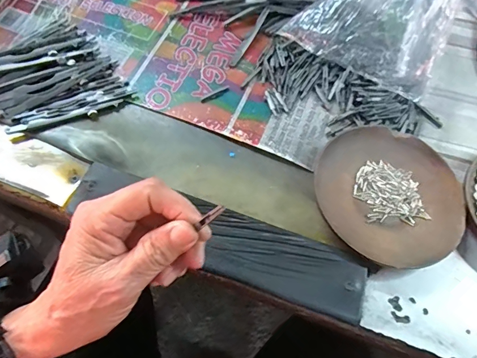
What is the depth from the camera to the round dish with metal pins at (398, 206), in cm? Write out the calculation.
Edge pixels: (315, 195), (464, 195)
True span parallel to the image plane ≈ 11.7 cm
Span in pixels = 464 - 315 = 149 px
Focal length ≈ 390 px
Depth = focal length · true span / span in pixels = 390 · 11.7 / 149 = 30.6 cm
